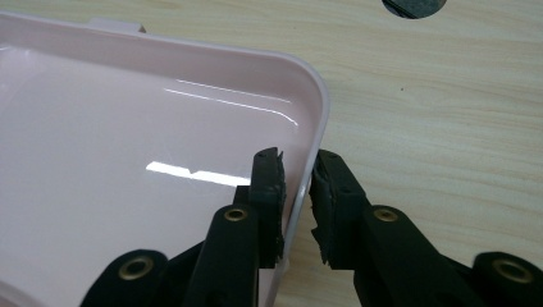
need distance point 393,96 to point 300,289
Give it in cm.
15.0
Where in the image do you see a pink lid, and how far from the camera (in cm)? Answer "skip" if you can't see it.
128,159, 17.5 centimetres
